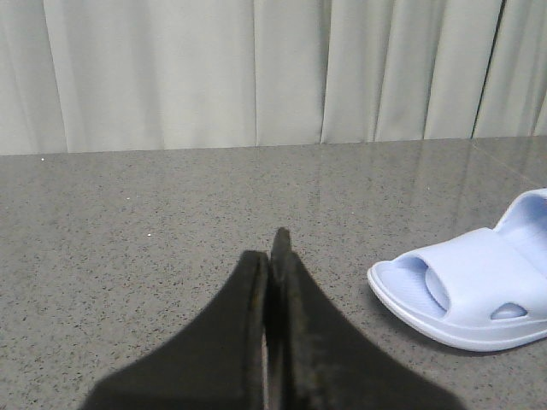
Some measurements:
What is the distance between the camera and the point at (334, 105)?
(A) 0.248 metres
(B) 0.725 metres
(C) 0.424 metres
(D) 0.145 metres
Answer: B
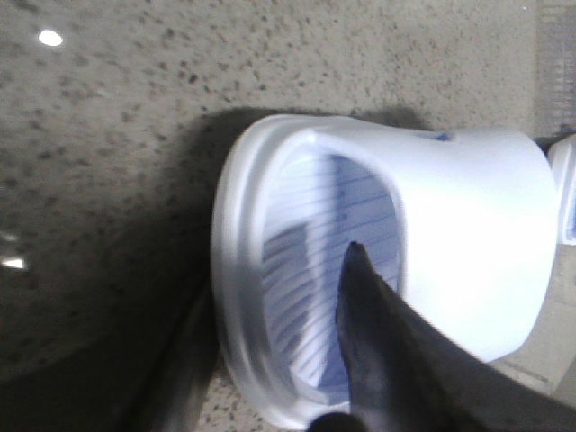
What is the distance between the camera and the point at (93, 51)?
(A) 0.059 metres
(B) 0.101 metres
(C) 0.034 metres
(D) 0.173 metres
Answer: B
